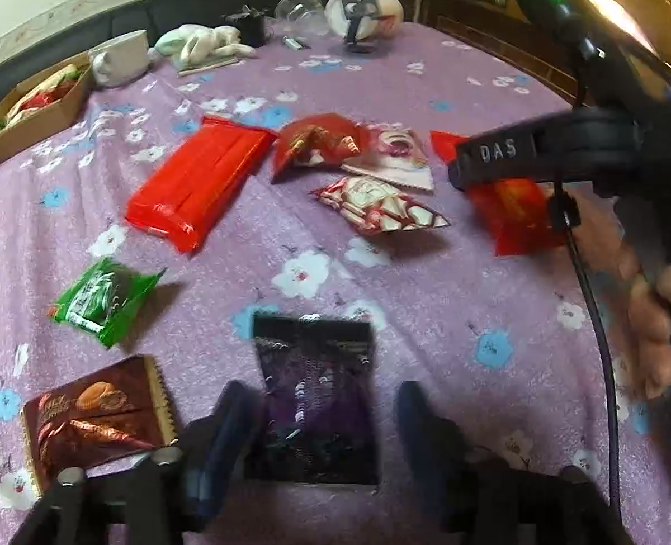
pixel of the pink Lotso packet: <401, 155>
brown biscuit packet position in the image: <97, 415>
long red packet position in the image: <197, 185>
dark purple snack packet visible: yes
